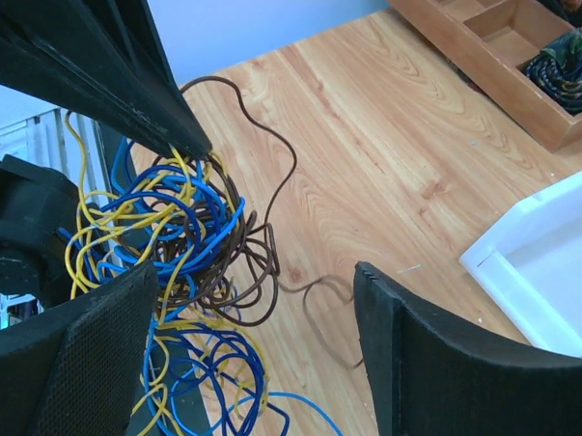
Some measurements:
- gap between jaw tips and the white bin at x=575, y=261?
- 34.4 centimetres
